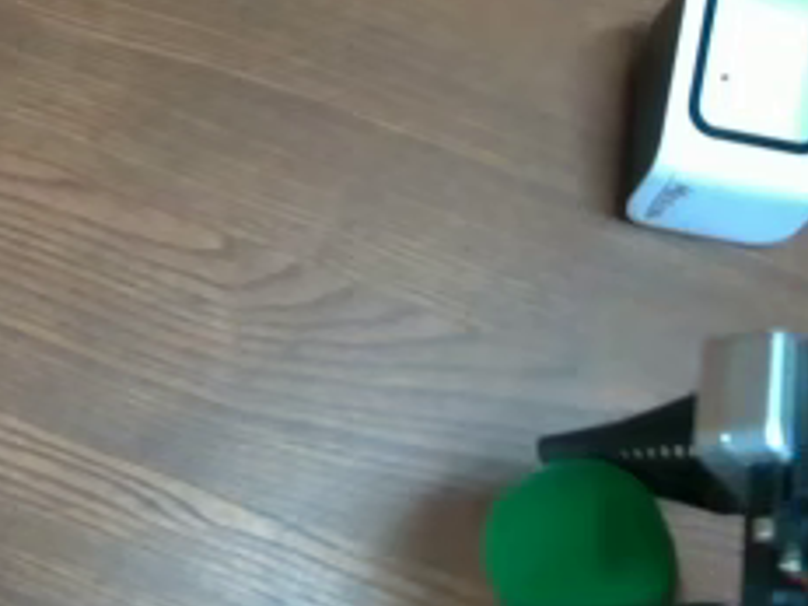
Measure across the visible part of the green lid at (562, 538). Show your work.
Real span ≈ 6.6 cm
Opposite edges: (483, 546), (667, 528)
Apparent span = sqrt((667 - 483)^2 + (546 - 528)^2) = 185 px
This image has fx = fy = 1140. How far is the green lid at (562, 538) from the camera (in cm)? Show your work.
Depth = focal length * real span / apparent span = 1140 * 6.6 / 185 = 40.7 cm
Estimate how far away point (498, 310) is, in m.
0.574
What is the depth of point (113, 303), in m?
0.554
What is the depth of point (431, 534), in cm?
53.5
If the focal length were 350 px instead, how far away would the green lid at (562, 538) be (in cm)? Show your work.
Depth = focal length * real span / apparent span = 350 * 6.6 / 185 = 12.5 cm
